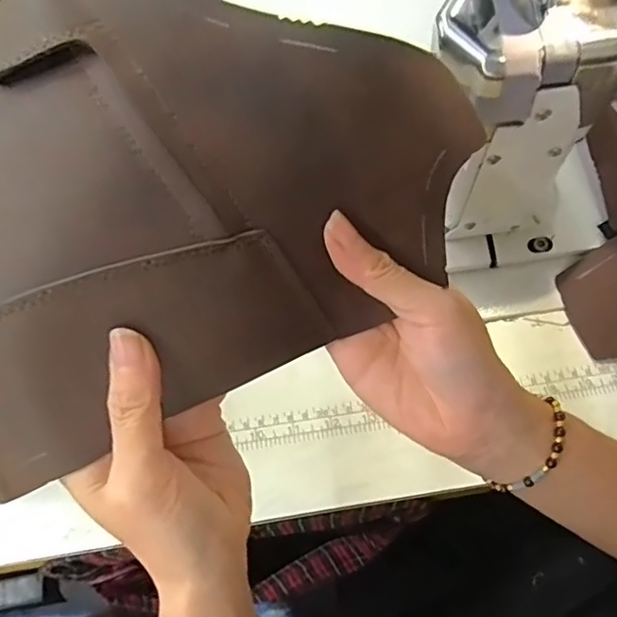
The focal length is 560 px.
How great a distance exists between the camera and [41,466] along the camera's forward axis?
227mm

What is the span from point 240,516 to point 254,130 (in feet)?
0.54

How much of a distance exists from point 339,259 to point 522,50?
4.95 inches

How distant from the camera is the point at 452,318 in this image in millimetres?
230

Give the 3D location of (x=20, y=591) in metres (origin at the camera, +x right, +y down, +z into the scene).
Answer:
(-0.187, 0.190, 0.386)

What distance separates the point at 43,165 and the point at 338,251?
0.369 feet

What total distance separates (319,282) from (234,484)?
4.02 inches

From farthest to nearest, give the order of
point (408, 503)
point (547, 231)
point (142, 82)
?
point (547, 231), point (408, 503), point (142, 82)

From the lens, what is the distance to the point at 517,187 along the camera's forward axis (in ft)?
1.16

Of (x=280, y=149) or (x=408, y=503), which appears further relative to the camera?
(x=408, y=503)

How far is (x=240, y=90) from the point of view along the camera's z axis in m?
0.23

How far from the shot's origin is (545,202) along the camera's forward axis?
388mm

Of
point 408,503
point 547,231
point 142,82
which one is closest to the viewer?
point 142,82

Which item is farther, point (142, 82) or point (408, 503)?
point (408, 503)

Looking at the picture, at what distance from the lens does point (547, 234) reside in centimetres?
39.6

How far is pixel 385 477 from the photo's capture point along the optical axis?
34.9cm

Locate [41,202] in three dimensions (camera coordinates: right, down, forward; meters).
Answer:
(-0.096, -0.037, 0.230)

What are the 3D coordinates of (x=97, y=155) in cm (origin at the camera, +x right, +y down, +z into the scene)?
(-7.5, -5.5, 22.9)

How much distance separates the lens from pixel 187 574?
231 mm

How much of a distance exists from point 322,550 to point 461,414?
230 millimetres

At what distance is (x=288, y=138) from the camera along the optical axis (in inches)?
8.87

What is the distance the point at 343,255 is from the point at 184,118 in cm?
7.5

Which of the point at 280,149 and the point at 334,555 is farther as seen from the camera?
the point at 334,555
